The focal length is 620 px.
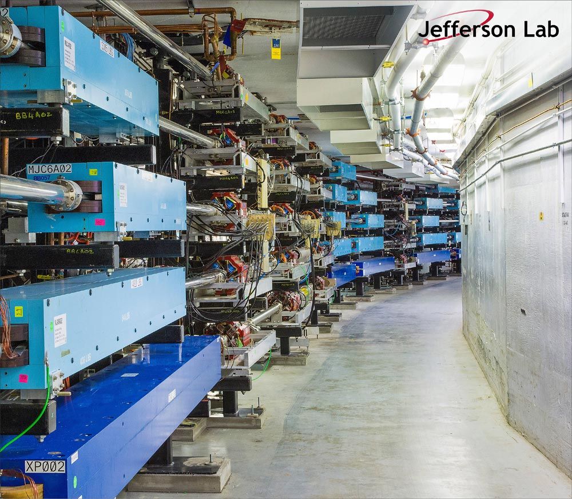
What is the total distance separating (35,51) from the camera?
2.11 m

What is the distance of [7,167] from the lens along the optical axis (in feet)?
8.67

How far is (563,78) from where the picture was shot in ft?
11.9

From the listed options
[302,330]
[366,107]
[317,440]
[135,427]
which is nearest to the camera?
[135,427]

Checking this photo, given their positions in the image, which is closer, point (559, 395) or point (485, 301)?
point (559, 395)

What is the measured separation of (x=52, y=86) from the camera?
7.09ft

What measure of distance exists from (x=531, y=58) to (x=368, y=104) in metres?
2.19

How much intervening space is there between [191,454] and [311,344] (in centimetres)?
424

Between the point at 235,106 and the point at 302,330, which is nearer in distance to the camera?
the point at 235,106

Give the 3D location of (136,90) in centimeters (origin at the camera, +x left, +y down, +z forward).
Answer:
(70, -75, 295)

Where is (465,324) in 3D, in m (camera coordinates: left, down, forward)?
(-2.51, 1.04, 8.71)

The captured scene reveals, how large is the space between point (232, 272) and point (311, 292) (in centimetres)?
366

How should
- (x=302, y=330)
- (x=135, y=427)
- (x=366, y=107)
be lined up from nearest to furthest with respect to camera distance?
(x=135, y=427) → (x=366, y=107) → (x=302, y=330)

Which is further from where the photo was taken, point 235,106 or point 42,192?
point 235,106

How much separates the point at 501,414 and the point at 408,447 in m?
1.18

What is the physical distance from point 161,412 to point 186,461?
1.09 metres

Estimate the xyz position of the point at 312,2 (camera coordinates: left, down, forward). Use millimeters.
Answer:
(-146, -1388, 3514)

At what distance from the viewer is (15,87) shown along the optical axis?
2.16 meters

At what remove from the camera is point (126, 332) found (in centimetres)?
259

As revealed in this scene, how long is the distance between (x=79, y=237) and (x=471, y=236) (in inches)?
232

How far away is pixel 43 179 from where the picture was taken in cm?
236

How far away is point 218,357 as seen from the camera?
4.20m

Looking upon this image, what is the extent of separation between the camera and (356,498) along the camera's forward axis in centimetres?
360
